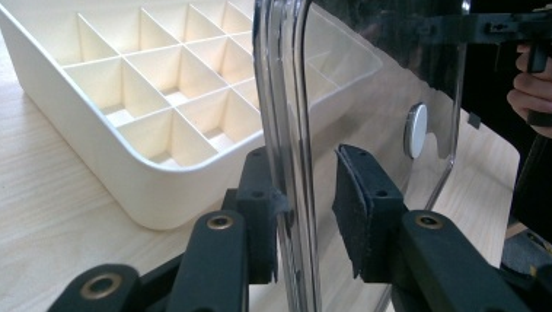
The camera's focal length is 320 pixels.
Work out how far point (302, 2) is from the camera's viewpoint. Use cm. about 7.1cm
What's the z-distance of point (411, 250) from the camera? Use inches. about 2.5in
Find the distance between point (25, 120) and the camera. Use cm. about 23.1cm
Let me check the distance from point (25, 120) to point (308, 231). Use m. about 0.247m
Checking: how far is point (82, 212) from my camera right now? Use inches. about 8.0in
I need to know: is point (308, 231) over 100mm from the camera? no
